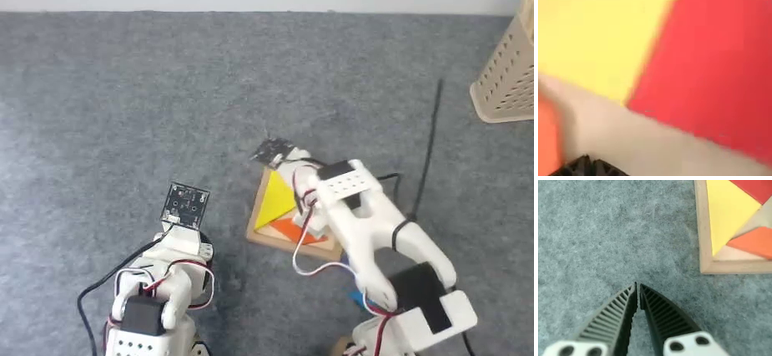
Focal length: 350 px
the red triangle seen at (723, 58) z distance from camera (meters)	0.121
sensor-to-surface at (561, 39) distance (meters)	0.111
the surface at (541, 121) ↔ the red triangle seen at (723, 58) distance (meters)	0.064
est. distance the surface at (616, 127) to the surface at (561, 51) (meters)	0.034
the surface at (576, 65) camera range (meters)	0.114
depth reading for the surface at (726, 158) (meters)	0.136
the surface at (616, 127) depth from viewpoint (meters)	0.126
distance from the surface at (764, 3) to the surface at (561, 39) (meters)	0.065
